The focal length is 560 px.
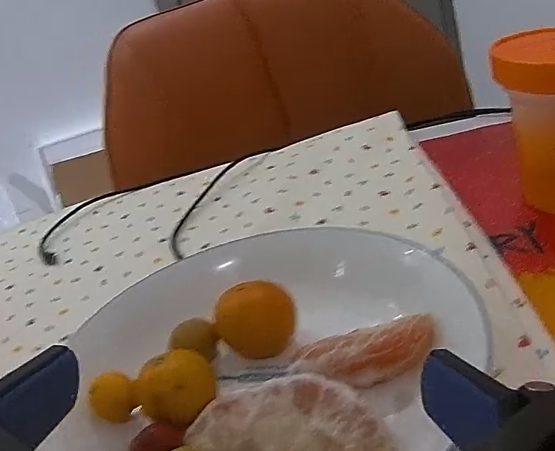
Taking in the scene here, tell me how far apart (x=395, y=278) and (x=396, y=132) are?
0.862 feet

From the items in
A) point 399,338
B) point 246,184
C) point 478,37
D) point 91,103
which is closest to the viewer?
point 399,338

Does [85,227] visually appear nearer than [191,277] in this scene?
No

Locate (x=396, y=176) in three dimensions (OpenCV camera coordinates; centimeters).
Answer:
(9.5, -3.9, 44.1)

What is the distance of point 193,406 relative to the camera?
0.237 metres

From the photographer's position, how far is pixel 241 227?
425mm

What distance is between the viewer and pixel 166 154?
616 mm

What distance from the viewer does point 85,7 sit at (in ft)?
5.108

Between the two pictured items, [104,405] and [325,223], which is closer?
[104,405]

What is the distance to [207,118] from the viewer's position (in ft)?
2.170

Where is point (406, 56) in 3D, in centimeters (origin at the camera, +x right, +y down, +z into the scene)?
(17.0, -22.0, 69.8)

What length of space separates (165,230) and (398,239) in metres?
0.230

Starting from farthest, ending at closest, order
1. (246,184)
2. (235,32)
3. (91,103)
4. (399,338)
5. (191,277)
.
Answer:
1. (91,103)
2. (235,32)
3. (246,184)
4. (191,277)
5. (399,338)

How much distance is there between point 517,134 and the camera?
1.147ft

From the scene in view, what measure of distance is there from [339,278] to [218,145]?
0.399 meters

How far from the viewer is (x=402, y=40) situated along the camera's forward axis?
696 millimetres

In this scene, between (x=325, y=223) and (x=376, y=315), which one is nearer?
(x=376, y=315)

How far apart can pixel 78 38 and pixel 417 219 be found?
1526 mm

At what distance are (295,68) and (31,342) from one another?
49.8 centimetres

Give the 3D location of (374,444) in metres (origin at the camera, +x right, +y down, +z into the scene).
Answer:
(0.038, 0.084, 0.203)

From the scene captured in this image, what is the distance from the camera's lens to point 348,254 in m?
0.302

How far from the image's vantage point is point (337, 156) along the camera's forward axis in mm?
498

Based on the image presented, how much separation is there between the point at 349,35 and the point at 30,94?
4.326 ft
